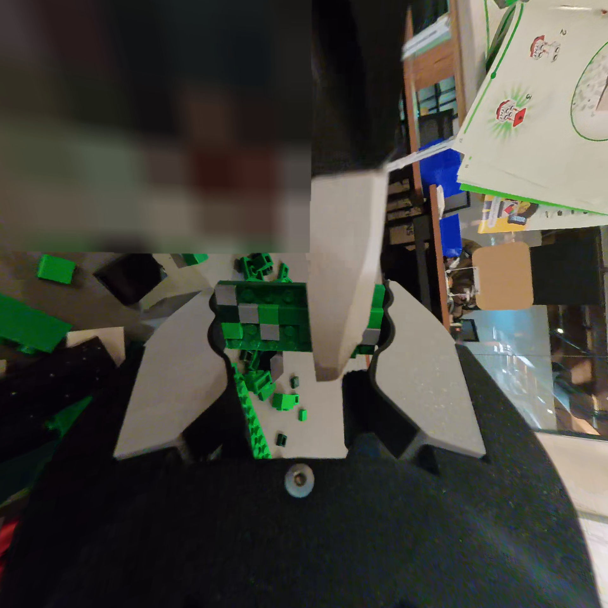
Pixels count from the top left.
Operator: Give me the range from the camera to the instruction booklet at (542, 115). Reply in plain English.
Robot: About 24.7 cm from the camera.
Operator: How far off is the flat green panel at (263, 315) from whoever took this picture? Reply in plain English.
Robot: The depth is 10.8 cm.
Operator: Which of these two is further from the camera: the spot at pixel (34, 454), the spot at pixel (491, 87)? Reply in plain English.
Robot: My answer is the spot at pixel (491, 87).
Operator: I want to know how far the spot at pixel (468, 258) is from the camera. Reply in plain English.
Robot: Estimated at 149.9 cm.
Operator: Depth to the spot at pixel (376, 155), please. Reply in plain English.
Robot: I'd estimate 4.0 cm.
